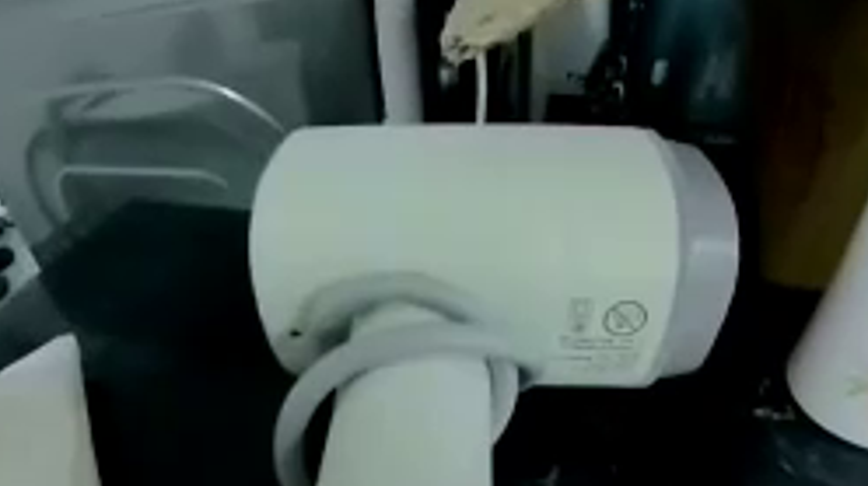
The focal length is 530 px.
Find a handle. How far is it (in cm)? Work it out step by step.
Pixel: (404, 414)
Edges: (316, 484), (491, 484)
Span in pixels = 491 − 316 = 175 px
Real span ≈ 3.1 cm
Depth = focal length × real span ÷ span in pixels = 530 × 3.1 ÷ 175 = 9.4 cm
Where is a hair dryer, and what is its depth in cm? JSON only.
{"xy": [484, 246], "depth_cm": 10.9}
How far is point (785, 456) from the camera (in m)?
0.137
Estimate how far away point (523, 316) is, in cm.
11.0
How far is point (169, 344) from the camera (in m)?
0.193
